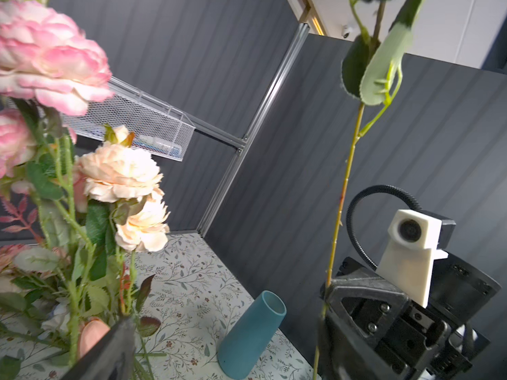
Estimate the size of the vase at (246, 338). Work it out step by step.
True span: about 22.8 cm
Endpoints: (225, 373), (275, 294)
Apparent span = sqrt((275 - 225)^2 + (373 - 294)^2) = 93 px
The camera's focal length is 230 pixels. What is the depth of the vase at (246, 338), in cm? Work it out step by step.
Distance from the camera = focal length * true span / apparent span = 230 * 22.8 / 93 = 56.4 cm
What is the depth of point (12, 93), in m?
0.129
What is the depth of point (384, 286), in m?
0.220
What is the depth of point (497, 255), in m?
0.558
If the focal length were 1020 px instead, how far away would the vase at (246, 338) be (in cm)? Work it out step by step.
Distance from the camera = focal length * true span / apparent span = 1020 * 22.8 / 93 = 250.1 cm
